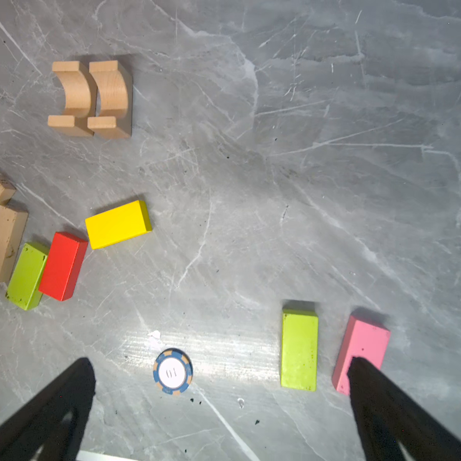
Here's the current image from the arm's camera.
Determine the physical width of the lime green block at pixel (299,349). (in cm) about 3.1 centimetres
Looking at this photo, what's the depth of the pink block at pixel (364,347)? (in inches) about 8.5 inches
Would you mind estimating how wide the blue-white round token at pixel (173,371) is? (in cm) about 4.0 centimetres
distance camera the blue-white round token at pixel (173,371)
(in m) about 0.254 metres
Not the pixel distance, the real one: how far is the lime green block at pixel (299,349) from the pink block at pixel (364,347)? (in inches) about 2.1 inches
